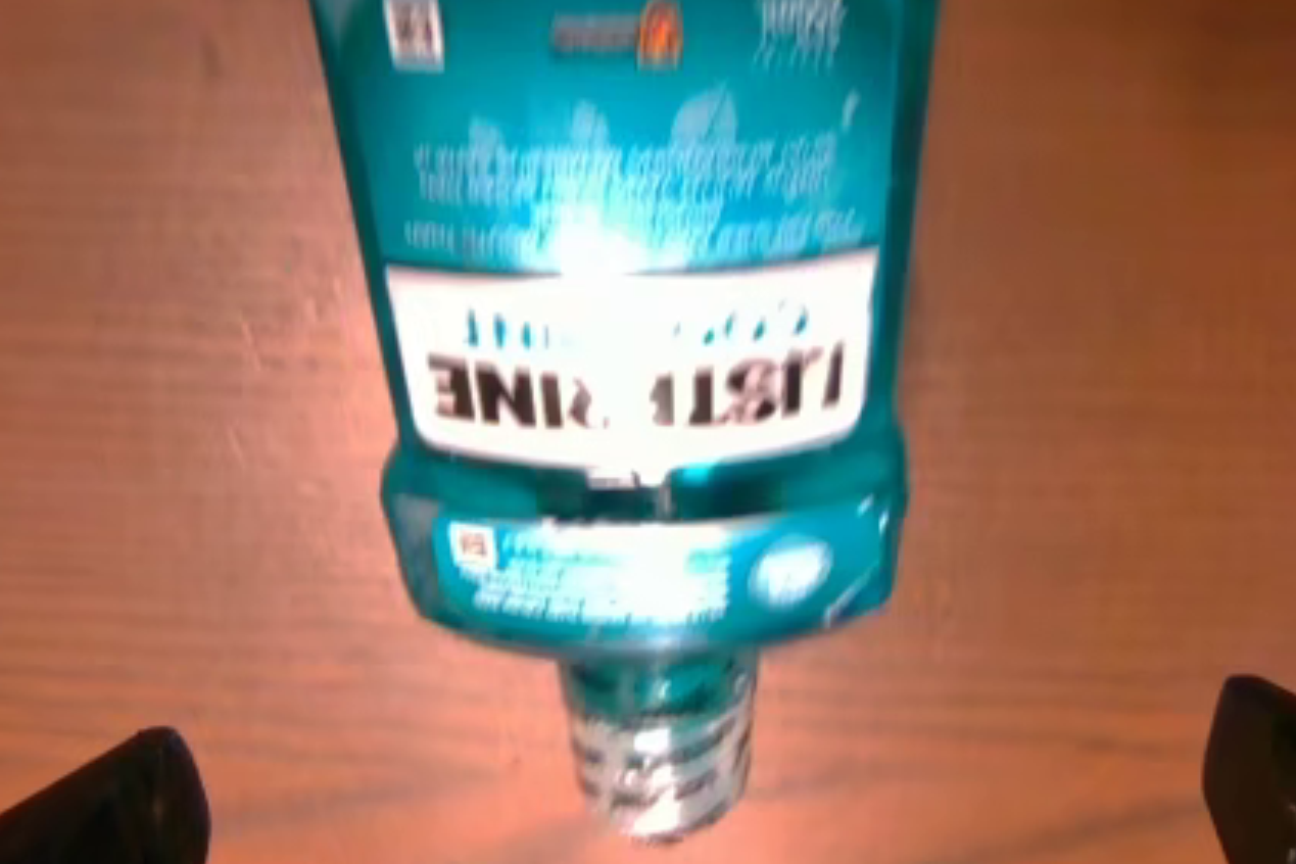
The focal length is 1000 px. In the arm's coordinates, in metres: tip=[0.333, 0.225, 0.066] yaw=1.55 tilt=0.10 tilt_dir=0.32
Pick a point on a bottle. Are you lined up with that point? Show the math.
Bottle: at (626, 50)
Going straight down, the gripper lands at: (666, 588)
Offset right in the image ≈ -0.003 m
Offset up in the image ≈ 0.062 m
Image right, in the arm's axes = (cos(yaw), sin(yaw)) = (cos(1.55), sin(1.55)) = (0.021, 1.000)
Image up, in the arm's axes = (-sin(yaw), cos(yaw)) = (-1.000, 0.021)
Move = offset right * image right + offset up * image up = -0.003 * (0.021, 1.000) + 0.062 * (-1.000, 0.021) = (-0.062, -0.002) m
New position = tip + move = (0.333, 0.225) + (-0.062, -0.002) = (0.271, 0.223) m
Distance to move = sqrt((-0.062)^2 + (-0.002)^2) = 0.062 m
Lined up (within 0.02 m)? 0.062 >= 0.02, so no
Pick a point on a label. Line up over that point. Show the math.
Label: at (638, 375)
Going straight down, the gripper lands at: (666, 588)
Offset right in the image ≈ -0.003 m
Offset up in the image ≈ 0.029 m
Image right, in the arm's axes = (cos(yaw), sin(yaw)) = (cos(1.55), sin(1.55)) = (0.021, 1.000)
Image up, in the arm's axes = (-sin(yaw), cos(yaw)) = (-1.000, 0.021)
Move = offset right * image right + offset up * image up = -0.003 * (0.021, 1.000) + 0.029 * (-1.000, 0.021) = (-0.029, -0.002) m
New position = tip + move = (0.333, 0.225) + (-0.029, -0.002) = (0.304, 0.223) m
Distance to move = sqrt((-0.029)^2 + (-0.002)^2) = 0.029 m
Lined up already (within 0.02 m)? 0.029 >= 0.02, so no
